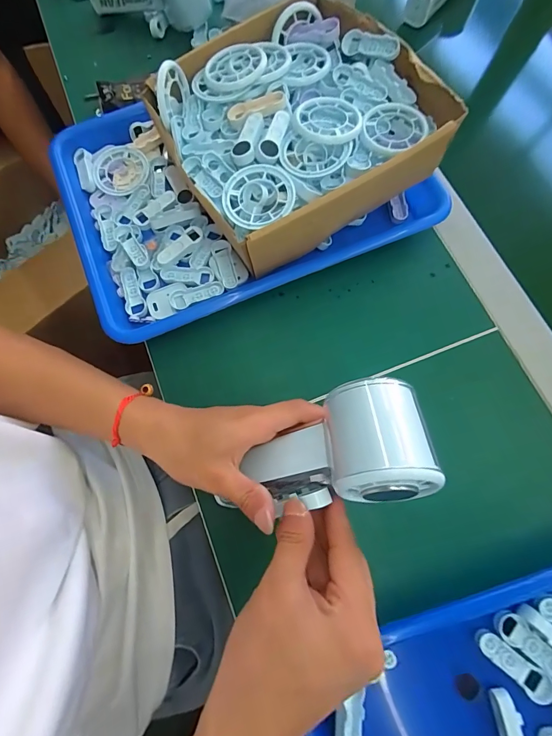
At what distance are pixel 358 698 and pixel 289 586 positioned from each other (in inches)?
5.12

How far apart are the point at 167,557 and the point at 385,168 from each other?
0.393 meters

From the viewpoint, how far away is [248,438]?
25.4 cm

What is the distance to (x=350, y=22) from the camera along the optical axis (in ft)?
1.044

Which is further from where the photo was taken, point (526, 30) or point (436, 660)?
point (526, 30)

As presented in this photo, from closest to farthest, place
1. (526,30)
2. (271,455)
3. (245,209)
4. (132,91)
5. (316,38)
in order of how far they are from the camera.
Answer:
(271,455) → (245,209) → (316,38) → (132,91) → (526,30)

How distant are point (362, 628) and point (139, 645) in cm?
24.7

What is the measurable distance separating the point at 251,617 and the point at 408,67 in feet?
1.366

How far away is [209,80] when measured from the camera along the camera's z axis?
318 millimetres

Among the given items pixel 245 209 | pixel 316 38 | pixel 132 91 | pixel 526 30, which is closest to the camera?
pixel 245 209

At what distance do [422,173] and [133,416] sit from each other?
30.8 centimetres

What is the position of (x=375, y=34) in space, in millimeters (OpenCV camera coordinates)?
(83, -286, 311)

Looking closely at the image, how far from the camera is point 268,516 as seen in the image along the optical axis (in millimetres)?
240

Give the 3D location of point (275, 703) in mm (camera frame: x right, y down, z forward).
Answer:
(-2, 149, 183)

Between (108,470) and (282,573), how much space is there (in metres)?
0.207

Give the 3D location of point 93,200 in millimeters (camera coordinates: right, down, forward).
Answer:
(-192, -176, 363)

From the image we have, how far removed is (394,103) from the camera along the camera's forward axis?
316 mm

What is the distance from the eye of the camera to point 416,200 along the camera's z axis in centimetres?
35.9

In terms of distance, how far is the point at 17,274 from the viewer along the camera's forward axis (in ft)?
2.007

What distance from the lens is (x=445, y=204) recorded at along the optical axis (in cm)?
34.4

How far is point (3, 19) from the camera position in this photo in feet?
2.028

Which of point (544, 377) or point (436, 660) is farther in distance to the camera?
point (544, 377)
